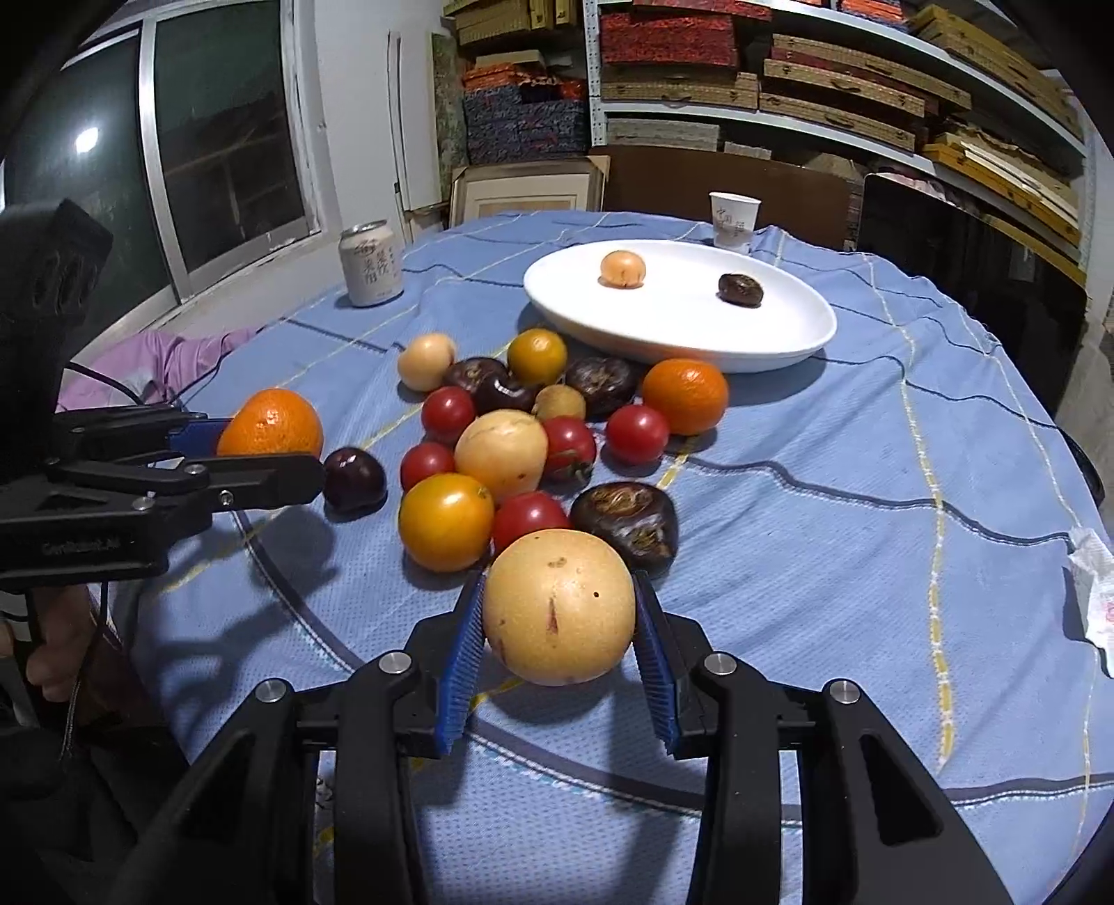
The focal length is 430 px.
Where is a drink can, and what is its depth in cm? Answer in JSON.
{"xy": [371, 263], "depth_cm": 38.2}
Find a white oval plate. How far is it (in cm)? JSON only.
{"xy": [787, 328], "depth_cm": 30.5}
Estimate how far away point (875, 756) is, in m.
0.047
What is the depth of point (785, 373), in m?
0.269
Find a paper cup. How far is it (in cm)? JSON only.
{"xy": [733, 220], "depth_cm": 48.0}
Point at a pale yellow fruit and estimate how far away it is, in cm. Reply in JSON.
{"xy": [559, 606], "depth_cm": 9.5}
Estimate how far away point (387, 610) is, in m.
0.153
